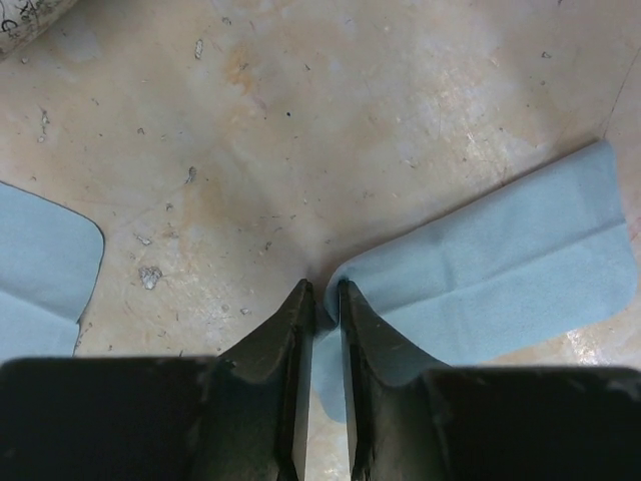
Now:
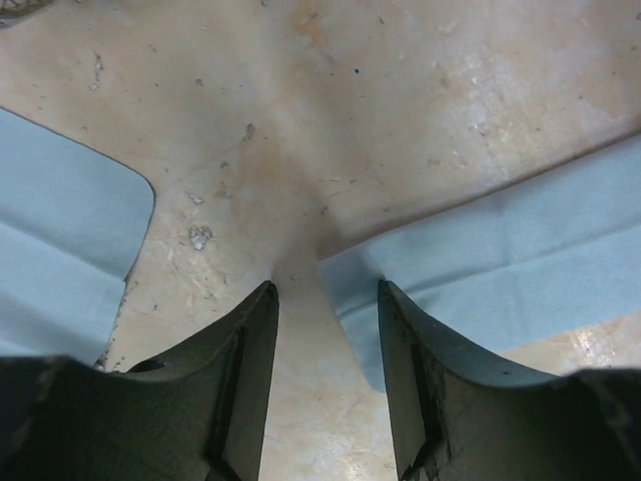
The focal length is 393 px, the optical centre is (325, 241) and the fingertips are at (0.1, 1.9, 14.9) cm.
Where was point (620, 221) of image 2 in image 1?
[552, 243]
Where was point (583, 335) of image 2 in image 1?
[531, 353]
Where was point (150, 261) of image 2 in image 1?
[103, 302]
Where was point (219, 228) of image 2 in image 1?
[168, 267]
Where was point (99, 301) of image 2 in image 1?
[54, 343]
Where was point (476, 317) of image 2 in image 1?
[425, 341]
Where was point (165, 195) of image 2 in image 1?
[114, 238]
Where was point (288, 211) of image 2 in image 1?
[234, 248]
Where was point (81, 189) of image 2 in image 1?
[31, 236]
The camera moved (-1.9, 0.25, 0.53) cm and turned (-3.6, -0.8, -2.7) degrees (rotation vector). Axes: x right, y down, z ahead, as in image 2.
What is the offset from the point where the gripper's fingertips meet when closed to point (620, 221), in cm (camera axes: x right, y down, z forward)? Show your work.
In image 1: (552, 243)
Lens distortion: small
Corrected for the turn = (552, 243) rotated by (3.6, 0.8, 2.7) degrees = (560, 229)
Disparity in x = 560 - 620 = -60 px
Pixels from centre = 560 - 325 = 235 px
Depth = (focal length × move right - pixels from centre × move ahead) / disparity = (393 × (-1.9) - 235 × 0.53) / (-60) = (-746.7 - 124.55) / (-60) = -871.25 / (-60) = 14.5 cm
Right of the camera ≈ 11.1 cm
Down from the camera ≈ -0.7 cm
From the fingertips = (right, down, depth) - fingertips = (11.1, -0.7, 14.5) - (0.1, 1.9, 14.9) = (11.0, -2.6, -0.4) cm
Between the fingers? no
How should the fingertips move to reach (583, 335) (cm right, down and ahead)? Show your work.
In image 1: (531, 353)
Lens distortion: small
Corrected for the turn = (531, 353) rotated by (3.6, 0.8, 2.7) degrees = (530, 337)
Disparity in x = 530 - 583 = -53 px
Pixels from centre = 530 - 325 = 205 px
Depth = (focal length × move right - pixels from centre × move ahead) / disparity = (393 × (-1.9) - 205 × 0.53) / (-53) = (-746.7 - 108.65) / (-53) = -855.35 / (-53) = 16.1 cm
Right of the camera ≈ 10.7 cm
Down from the camera ≈ 3.9 cm
From the fingertips = (right, down, depth) - fingertips = (10.7, 3.9, 16.1) - (0.1, 1.9, 14.9) = (10.6, 2.0, 1.2) cm
Between the fingers? no
